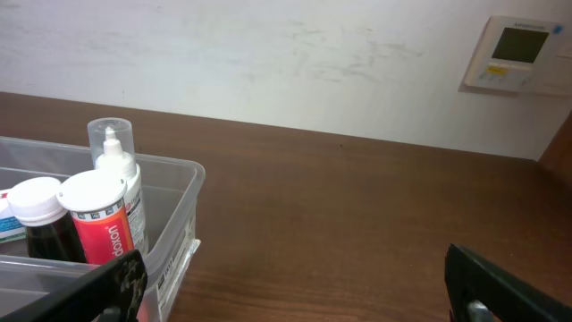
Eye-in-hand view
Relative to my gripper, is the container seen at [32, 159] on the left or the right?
To reach the container seen at [32, 159], the hand has to go left.
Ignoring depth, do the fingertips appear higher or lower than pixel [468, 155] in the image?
The fingertips are lower in the image.
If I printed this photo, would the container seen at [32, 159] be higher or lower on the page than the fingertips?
The container seen at [32, 159] is higher in the photo.
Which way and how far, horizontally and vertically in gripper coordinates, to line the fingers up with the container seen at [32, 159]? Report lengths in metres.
Aligning the claw with the container seen at [32, 159] in the end effector's frame takes 0.244 m left and 0.044 m down.
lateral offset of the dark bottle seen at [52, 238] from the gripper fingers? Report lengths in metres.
To line the gripper up with the dark bottle seen at [52, 238], it needs to move 0.154 m left.
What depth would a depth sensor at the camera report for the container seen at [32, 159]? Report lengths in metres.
In this image, the depth of the container seen at [32, 159] is roughly 0.277 m.
